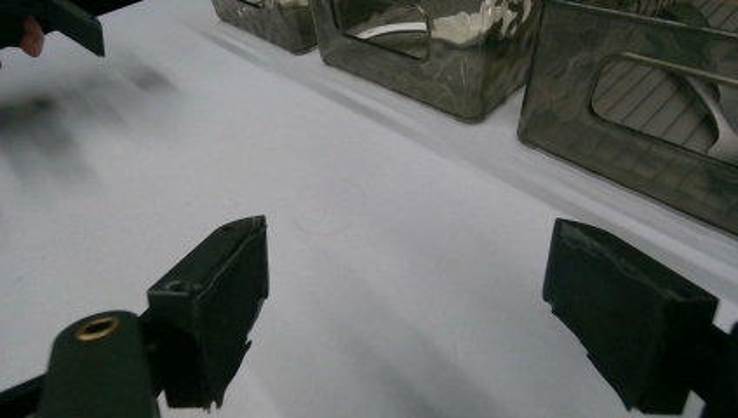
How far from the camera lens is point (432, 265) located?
168 millimetres

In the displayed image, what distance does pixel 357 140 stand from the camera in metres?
0.231

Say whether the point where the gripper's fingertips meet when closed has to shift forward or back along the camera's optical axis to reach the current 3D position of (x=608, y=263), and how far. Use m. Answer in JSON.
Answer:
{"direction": "back", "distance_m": 0.037}

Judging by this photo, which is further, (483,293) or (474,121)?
(474,121)

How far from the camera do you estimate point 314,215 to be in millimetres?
198

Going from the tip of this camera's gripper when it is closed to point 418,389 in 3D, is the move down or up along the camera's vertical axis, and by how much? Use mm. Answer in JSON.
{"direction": "down", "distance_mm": 56}

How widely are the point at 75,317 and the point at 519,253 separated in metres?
0.208

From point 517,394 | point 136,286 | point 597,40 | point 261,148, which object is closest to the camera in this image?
point 517,394

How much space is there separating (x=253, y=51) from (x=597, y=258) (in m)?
0.330

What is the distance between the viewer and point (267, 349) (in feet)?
0.506

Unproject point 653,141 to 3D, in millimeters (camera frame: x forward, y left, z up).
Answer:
(160, -122, 29)

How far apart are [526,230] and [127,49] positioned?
411 millimetres

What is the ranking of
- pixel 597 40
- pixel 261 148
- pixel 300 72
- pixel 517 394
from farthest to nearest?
pixel 300 72, pixel 261 148, pixel 597 40, pixel 517 394

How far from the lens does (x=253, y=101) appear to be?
0.910 feet

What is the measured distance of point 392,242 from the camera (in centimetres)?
17.9

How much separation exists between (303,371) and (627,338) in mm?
112

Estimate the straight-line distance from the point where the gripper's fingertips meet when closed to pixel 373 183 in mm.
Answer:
96

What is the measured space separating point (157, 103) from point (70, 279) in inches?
6.25

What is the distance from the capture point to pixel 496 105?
0.229 metres

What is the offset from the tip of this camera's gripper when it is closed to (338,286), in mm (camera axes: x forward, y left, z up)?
(56, 22, -26)

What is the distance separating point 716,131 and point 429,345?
0.610 feet

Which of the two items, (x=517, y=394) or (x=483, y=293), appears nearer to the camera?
(x=517, y=394)

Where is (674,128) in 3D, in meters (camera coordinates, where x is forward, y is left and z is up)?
(0.198, -0.162, 0.044)

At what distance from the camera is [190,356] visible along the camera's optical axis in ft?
0.214

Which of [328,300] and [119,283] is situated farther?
[119,283]

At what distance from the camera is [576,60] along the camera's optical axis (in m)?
0.165

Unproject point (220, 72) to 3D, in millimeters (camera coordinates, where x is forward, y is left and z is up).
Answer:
(316, 124, 116)
